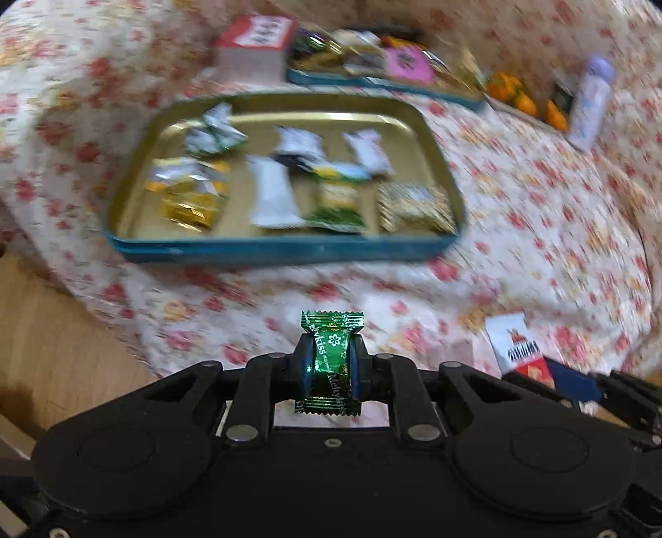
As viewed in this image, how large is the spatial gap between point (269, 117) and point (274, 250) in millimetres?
199

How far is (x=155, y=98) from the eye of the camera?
29.2 centimetres

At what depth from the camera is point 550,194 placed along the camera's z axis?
1.065ft

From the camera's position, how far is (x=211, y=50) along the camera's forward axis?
0.36m

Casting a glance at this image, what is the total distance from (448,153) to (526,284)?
0.582ft

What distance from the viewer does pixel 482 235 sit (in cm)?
27.5

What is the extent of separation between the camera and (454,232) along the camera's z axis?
0.26 m

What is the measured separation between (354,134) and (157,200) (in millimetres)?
211

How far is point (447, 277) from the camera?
9.66 inches

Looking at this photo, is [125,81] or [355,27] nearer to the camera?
[125,81]

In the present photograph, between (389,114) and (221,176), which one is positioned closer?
(221,176)

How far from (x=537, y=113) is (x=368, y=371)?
55.3 cm

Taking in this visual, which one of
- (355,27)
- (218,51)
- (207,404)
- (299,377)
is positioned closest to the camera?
(207,404)

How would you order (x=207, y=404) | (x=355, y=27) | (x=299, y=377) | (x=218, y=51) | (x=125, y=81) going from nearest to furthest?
(x=207, y=404), (x=299, y=377), (x=125, y=81), (x=218, y=51), (x=355, y=27)

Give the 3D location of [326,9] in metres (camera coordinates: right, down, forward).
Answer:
(-0.015, -0.465, 0.406)

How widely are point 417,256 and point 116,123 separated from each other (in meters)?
0.34

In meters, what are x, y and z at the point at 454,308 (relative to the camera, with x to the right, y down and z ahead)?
(0.102, 0.033, 0.246)

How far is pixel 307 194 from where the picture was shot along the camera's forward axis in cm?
27.2

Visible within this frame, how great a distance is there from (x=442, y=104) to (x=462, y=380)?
406 mm

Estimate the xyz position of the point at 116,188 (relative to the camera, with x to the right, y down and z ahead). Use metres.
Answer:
(-0.191, -0.071, 0.214)

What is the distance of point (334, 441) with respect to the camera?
5.9cm

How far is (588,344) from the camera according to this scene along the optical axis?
24.8 cm

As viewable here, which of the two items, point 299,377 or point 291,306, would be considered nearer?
point 299,377
